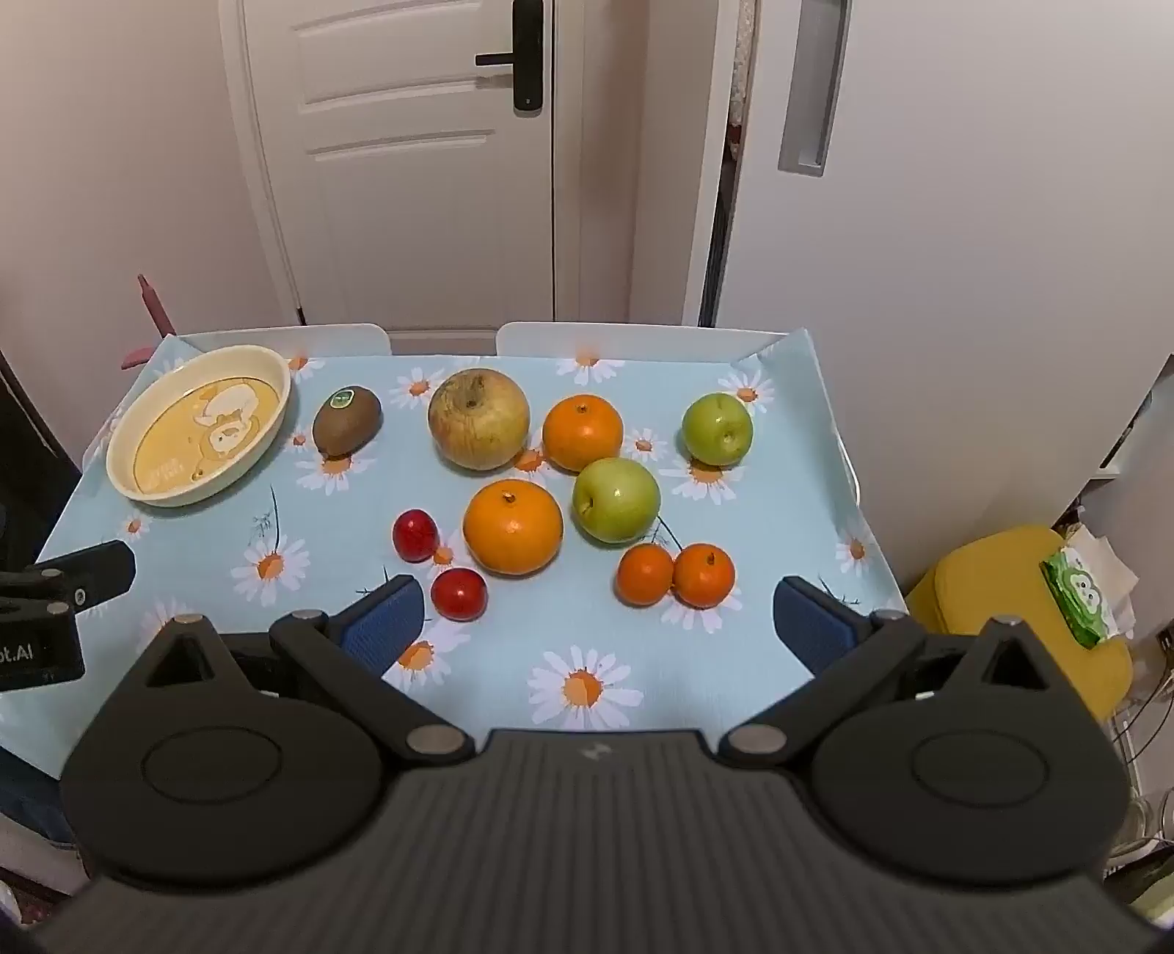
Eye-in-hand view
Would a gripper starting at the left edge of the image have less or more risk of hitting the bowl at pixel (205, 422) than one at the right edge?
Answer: More.
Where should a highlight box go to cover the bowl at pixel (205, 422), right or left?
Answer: Left.
